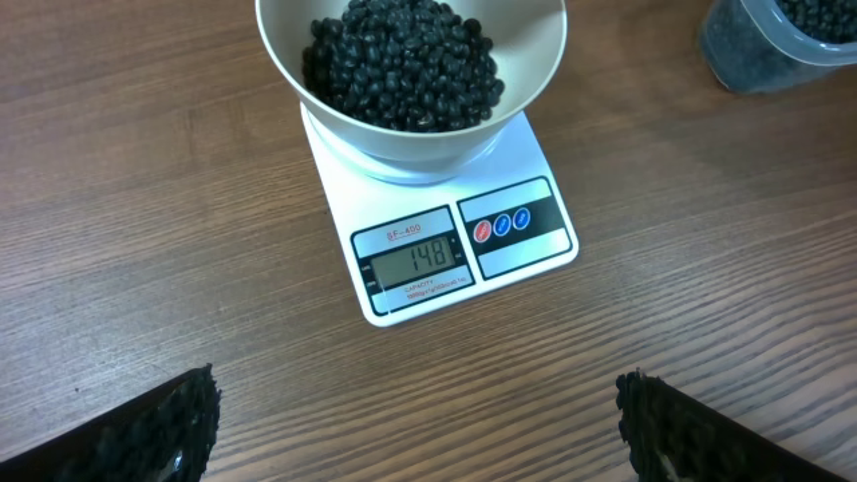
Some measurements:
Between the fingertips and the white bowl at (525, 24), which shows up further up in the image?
The white bowl at (525, 24) is further up in the image.
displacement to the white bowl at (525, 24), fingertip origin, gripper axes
Estimate: 2.4 inches right, 3.0 inches up and 9.4 inches forward.
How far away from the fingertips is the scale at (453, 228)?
That's about 7.7 inches.
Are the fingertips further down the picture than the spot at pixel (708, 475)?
No.
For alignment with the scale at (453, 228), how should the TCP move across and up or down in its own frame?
To center the scale at (453, 228) on the tool axis, the gripper moves 0.6 inches right and 1.8 inches down.
